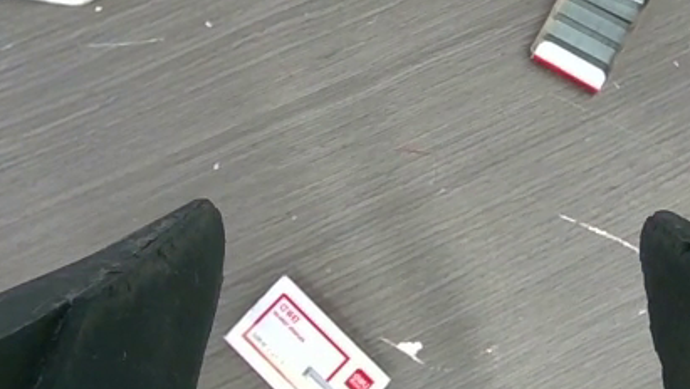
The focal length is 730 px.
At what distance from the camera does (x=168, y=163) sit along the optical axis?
36.3cm

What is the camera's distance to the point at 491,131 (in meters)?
0.354

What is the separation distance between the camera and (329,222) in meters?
0.355

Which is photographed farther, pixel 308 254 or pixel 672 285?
pixel 308 254

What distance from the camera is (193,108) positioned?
14.38 inches

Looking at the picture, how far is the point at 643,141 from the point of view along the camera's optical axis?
1.143 feet

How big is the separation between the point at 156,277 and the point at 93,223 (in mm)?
259

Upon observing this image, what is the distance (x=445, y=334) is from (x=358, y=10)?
166mm

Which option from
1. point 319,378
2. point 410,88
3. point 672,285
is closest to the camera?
point 672,285

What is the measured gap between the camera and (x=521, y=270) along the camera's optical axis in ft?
1.134

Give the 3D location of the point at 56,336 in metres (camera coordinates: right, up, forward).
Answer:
(-0.033, -0.016, 0.091)

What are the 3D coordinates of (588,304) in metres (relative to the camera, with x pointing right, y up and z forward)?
(0.117, -0.053, 0.342)

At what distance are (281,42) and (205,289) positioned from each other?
0.794ft

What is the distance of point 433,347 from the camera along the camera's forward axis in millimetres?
345

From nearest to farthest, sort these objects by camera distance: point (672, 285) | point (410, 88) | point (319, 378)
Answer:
point (672, 285) → point (319, 378) → point (410, 88)

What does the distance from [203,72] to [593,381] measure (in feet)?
0.789

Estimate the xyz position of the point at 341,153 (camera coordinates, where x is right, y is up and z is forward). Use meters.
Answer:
(-0.001, 0.021, 0.358)

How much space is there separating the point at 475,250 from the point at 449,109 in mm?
71

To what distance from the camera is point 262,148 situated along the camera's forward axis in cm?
36.1

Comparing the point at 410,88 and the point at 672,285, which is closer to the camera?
the point at 672,285

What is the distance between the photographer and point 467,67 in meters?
0.358

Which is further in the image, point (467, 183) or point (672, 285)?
point (467, 183)

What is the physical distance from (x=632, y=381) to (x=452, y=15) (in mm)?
200
